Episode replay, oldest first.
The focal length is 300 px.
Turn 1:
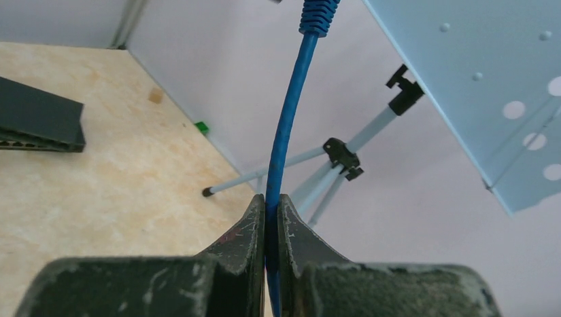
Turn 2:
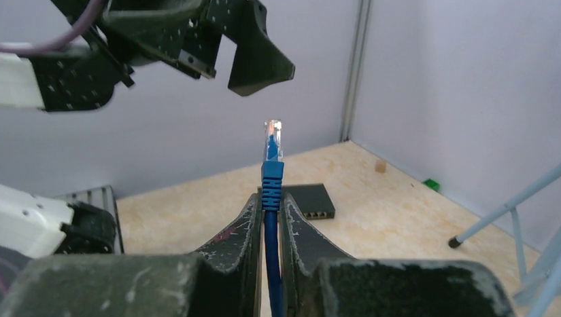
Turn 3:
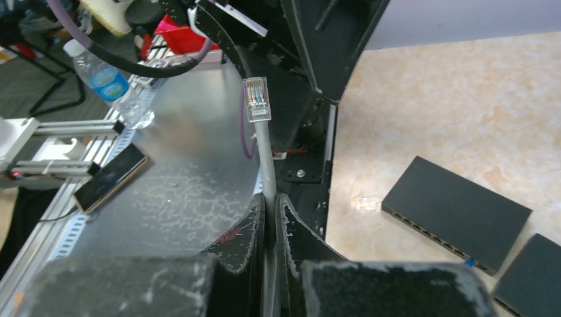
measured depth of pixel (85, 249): 0.545 meters
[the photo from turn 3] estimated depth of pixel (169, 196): 0.563 meters
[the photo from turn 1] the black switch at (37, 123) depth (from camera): 0.431 meters
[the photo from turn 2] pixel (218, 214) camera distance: 0.637 meters
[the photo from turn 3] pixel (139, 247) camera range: 0.517 meters
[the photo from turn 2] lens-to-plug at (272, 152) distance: 0.136 meters
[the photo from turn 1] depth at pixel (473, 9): 0.302 meters
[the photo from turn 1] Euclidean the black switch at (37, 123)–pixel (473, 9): 0.584 meters
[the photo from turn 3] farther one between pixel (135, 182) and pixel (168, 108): pixel (168, 108)
